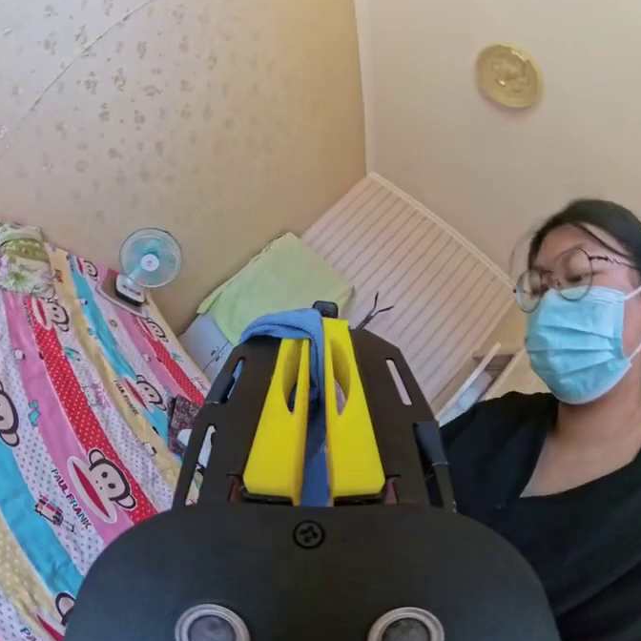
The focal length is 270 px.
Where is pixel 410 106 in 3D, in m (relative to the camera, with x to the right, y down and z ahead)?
(0.646, -1.546, 1.520)

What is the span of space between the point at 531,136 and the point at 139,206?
228.0 centimetres

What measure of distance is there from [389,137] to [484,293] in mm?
1700

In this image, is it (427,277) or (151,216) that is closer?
(151,216)

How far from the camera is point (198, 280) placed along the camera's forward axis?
6.777 feet

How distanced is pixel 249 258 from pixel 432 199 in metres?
1.83

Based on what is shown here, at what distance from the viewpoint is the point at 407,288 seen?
8.058 ft

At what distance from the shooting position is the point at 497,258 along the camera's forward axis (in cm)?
228.0

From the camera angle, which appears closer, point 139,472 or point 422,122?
point 139,472

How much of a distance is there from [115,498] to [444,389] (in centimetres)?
247.7

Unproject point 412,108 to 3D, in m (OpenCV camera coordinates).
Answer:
(0.661, -1.534, 1.526)

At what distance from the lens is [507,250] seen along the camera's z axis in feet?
6.79

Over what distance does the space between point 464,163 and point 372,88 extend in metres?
0.90

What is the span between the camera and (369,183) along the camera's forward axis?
8.835ft

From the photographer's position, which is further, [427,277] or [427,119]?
[427,277]

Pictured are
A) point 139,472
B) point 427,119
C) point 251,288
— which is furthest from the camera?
point 251,288

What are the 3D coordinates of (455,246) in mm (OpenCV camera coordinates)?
(1369, -754, 2482)

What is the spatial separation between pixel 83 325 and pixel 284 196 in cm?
175.4

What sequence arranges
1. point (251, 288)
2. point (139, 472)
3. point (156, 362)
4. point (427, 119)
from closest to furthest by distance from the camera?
point (139, 472) < point (156, 362) < point (427, 119) < point (251, 288)

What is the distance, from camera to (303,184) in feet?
6.99

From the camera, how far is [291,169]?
74.38 inches

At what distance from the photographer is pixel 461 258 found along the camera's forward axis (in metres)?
2.46

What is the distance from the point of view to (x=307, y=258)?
91.98 inches
